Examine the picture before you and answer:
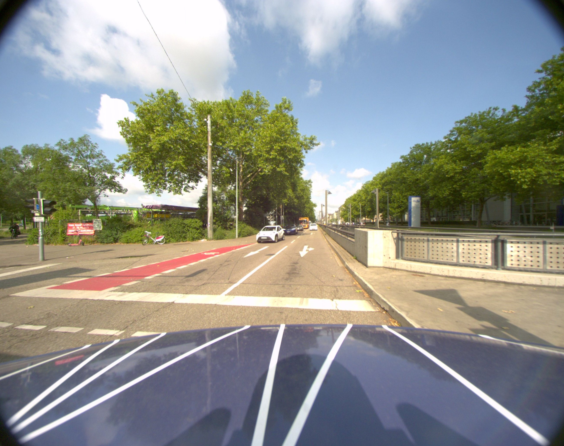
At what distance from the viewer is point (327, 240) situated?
2151 centimetres

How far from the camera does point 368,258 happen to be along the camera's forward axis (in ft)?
22.1

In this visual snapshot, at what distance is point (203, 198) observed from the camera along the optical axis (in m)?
20.8

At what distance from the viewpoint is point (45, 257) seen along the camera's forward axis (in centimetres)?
1152

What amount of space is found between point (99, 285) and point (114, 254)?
8.22m

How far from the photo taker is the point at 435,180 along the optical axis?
32118mm

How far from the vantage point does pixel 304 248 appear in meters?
15.9

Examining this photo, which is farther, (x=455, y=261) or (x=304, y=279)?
(x=304, y=279)

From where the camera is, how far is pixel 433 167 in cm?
3360

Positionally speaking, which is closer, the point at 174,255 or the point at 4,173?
the point at 174,255

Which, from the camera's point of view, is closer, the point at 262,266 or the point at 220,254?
the point at 262,266

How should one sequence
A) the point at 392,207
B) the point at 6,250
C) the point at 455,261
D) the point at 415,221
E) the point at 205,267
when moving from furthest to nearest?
1. the point at 392,207
2. the point at 415,221
3. the point at 6,250
4. the point at 205,267
5. the point at 455,261

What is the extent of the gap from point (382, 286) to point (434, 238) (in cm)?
1487

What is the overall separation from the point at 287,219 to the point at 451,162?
41574 mm

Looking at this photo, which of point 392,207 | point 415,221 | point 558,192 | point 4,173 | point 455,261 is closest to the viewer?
point 455,261

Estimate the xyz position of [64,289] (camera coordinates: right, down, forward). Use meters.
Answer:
(-6.30, 1.92, 5.77)

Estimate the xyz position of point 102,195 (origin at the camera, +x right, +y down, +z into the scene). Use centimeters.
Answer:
(-1454, -219, 1615)

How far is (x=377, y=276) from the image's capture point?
5572mm

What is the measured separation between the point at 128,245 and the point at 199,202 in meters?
7.93

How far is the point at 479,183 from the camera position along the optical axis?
81.5ft

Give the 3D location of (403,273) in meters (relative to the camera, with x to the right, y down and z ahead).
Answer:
(2.35, 0.98, 3.83)

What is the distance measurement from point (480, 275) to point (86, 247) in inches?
852

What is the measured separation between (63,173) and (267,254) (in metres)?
14.3
